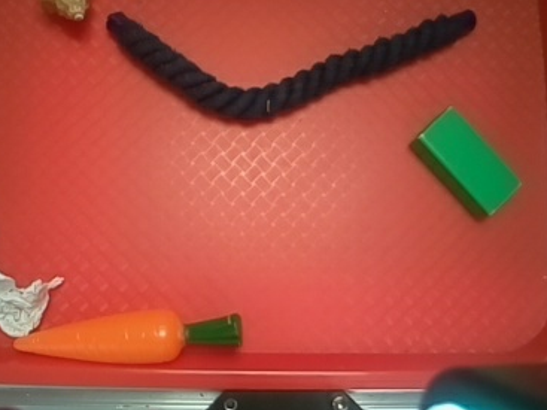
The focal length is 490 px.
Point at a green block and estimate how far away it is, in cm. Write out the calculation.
Location: (467, 160)
Opposite edges: (429, 124), (505, 204)
Span in the image = sqrt((505 - 429)**2 + (204 - 124)**2) = 110 px
True span ~ 6.2 cm
Depth = focal length * true span / span in the image = 490 * 6.2 / 110 = 27.6 cm
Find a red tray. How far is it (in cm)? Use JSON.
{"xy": [239, 366], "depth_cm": 27.1}
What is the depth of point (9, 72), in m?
0.282
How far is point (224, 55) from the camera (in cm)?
28.7
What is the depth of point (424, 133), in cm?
27.3
